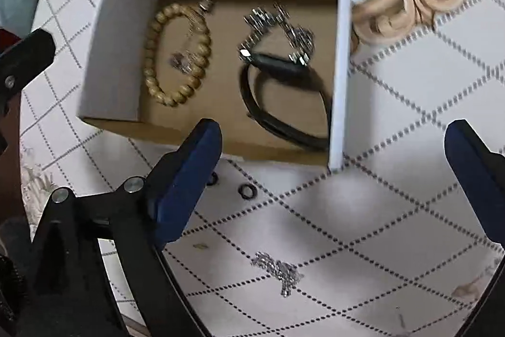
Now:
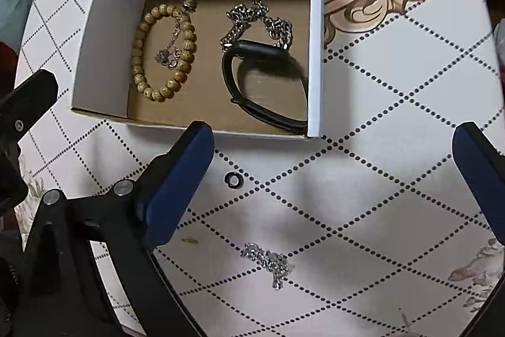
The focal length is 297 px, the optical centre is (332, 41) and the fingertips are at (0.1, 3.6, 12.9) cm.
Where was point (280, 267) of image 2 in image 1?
[290, 276]
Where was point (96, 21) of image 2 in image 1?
[106, 19]
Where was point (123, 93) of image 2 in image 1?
[134, 96]
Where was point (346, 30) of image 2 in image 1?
[371, 41]
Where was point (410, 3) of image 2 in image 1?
[439, 15]
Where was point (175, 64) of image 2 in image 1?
[188, 68]
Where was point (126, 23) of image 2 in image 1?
[137, 22]
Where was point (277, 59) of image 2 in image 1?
[297, 74]
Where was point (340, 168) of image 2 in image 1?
[356, 185]
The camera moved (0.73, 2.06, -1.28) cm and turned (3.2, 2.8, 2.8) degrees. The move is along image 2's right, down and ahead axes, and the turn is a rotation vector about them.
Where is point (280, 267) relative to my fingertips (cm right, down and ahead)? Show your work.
Same point in image 1: (290, 276)
Lens distortion: too large to triangulate
Depth by eye ≈ 17.3 cm
Right of the camera ≈ -3.9 cm
Down from the camera ≈ 17.0 cm
From the fingertips = (right, down, depth) - fingertips = (-3.9, 17.0, 17.3) - (0.1, 3.6, 12.9) = (-4.0, 13.4, 4.4) cm
Would closing now pinch that exact spot? no
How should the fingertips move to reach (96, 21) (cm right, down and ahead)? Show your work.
Same point in image 1: (106, 19)
Lens distortion: too large to triangulate
Depth by eye ≈ 17.6 cm
Right of the camera ≈ -18.4 cm
Down from the camera ≈ -1.5 cm
From the fingertips = (right, down, depth) - fingertips = (-18.4, -1.5, 17.6) - (0.1, 3.6, 12.9) = (-18.5, -5.1, 4.7) cm
Would closing now pinch that exact spot? no
